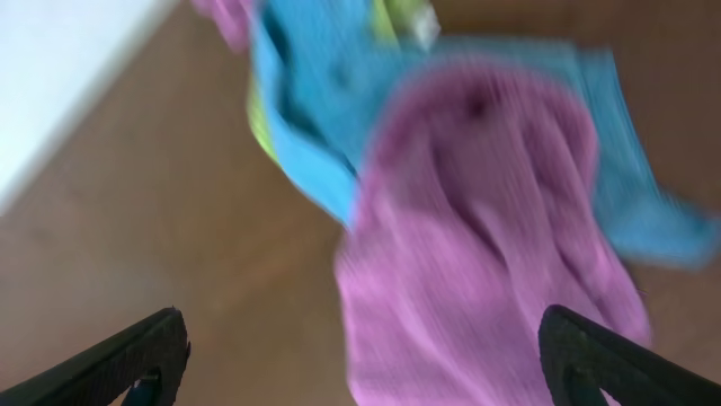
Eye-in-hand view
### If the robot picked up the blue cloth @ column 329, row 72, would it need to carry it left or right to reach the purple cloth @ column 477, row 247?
right

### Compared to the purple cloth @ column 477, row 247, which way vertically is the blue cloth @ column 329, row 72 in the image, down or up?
up

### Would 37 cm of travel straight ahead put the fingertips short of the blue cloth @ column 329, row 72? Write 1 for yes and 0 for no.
0

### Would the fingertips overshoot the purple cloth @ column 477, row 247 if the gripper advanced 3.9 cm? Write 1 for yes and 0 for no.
0

